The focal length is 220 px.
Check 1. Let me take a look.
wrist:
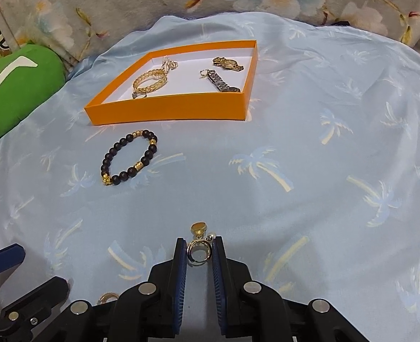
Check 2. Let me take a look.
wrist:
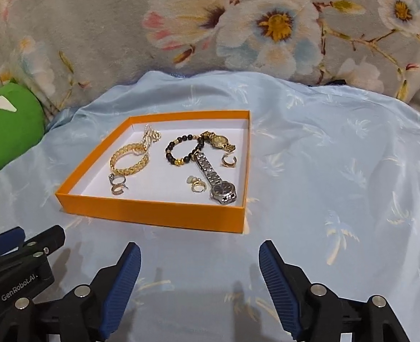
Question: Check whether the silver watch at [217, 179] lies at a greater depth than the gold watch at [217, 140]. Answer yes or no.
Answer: No.

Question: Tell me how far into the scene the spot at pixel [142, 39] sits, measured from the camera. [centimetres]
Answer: 39.4 cm.

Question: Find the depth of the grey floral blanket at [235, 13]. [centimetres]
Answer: 35.0 cm.

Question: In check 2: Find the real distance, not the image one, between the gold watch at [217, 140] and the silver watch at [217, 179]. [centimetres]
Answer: 8.5 cm.

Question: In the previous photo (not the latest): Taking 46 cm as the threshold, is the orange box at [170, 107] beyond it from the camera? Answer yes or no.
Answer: No.

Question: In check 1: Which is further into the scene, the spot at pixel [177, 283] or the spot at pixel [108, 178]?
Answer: The spot at pixel [108, 178].

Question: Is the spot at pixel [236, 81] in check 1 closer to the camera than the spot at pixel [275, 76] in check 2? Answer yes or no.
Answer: Yes.

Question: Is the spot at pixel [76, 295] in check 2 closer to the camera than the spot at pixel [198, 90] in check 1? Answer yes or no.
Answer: Yes.

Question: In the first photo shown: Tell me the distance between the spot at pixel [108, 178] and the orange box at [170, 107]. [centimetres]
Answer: 9.8 cm.

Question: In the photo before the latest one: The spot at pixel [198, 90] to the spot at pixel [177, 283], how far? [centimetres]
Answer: 25.4 cm.

